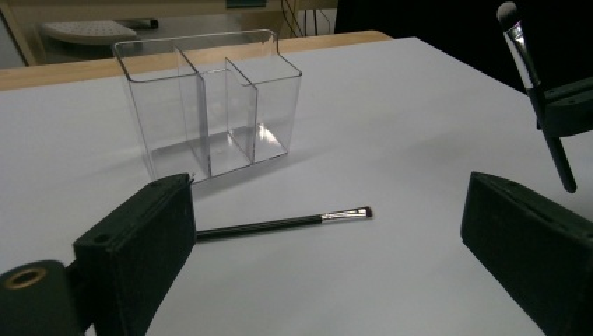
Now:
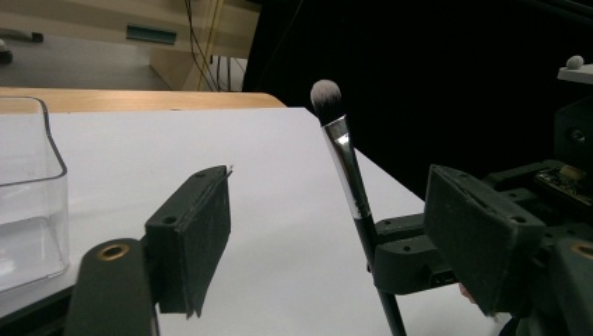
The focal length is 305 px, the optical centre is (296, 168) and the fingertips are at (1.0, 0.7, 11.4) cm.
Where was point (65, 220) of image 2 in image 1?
[291, 122]
